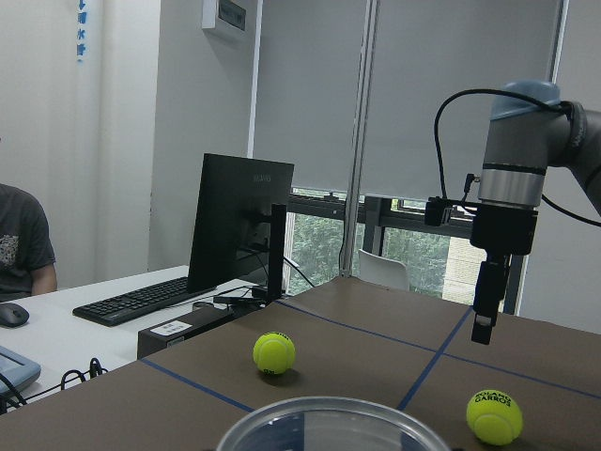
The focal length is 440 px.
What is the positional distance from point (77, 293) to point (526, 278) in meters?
1.993

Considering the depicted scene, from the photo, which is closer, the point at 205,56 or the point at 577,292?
the point at 577,292

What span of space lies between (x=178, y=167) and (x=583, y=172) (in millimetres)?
2022

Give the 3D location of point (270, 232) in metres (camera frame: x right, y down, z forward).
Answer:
(-0.080, 0.014, 1.176)

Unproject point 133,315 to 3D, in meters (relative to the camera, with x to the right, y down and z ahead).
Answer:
(-0.435, 0.229, 1.138)

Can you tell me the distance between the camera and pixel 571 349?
94.0cm

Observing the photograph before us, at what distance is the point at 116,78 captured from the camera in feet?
7.205

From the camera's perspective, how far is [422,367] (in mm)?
784

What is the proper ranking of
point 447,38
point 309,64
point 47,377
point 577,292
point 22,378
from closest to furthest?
point 22,378 → point 47,377 → point 577,292 → point 447,38 → point 309,64

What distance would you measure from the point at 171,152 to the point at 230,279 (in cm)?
132.1

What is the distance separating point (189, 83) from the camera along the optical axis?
7.458ft

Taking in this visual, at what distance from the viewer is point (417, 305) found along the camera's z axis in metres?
1.145

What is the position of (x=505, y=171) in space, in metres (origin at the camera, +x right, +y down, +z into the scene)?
(0.245, -0.067, 0.520)

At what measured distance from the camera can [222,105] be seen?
2507 mm

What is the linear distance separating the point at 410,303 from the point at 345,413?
763mm

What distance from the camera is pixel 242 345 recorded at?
0.806 metres

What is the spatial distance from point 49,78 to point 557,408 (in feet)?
8.243

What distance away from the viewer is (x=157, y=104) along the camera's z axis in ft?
6.939

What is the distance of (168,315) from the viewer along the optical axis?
1.182m

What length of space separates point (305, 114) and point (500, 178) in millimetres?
2178

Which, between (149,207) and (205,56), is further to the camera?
(205,56)

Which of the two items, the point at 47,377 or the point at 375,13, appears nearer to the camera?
the point at 47,377

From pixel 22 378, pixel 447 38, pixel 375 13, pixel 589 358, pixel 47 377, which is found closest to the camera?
pixel 22 378
